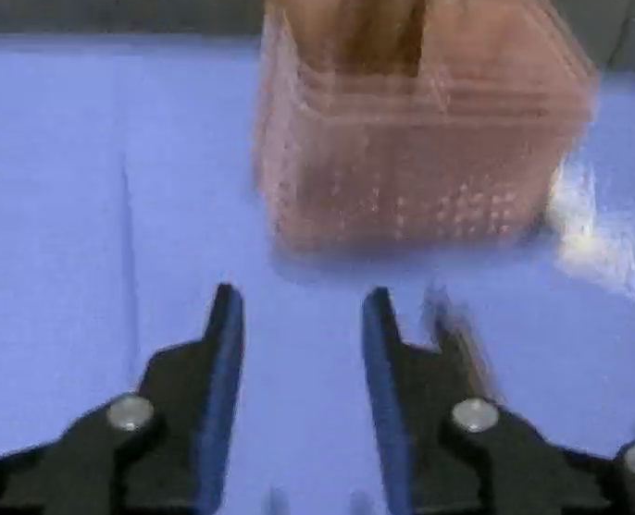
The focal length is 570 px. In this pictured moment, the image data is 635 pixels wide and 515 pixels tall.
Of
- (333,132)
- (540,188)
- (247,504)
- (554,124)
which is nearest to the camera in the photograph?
(247,504)

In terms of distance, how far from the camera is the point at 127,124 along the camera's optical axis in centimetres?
33.7

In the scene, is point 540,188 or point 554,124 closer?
point 554,124

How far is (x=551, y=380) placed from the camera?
27.0 cm

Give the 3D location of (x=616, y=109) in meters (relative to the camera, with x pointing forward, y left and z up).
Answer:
(0.479, -0.288, 0.132)

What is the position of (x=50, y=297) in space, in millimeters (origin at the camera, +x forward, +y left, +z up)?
(249, 125, -22)

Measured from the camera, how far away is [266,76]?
0.865 feet

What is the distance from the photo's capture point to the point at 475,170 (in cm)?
27.0

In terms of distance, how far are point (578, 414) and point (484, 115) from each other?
0.510 feet

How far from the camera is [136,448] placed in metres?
0.07

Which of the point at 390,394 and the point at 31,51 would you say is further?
the point at 31,51

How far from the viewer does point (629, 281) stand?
0.32 meters

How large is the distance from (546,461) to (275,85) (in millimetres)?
210

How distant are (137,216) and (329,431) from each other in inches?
5.83

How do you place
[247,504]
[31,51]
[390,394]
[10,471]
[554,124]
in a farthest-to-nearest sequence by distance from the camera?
[31,51]
[554,124]
[247,504]
[390,394]
[10,471]

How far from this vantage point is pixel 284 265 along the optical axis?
289 mm

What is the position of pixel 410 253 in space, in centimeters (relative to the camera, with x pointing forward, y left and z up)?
(31.0, -5.1, 0.2)

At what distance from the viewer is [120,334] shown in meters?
0.24

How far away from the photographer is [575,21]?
2.349 feet

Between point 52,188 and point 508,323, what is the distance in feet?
0.85

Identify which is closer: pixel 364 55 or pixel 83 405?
pixel 83 405

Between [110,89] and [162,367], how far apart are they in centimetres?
32.3
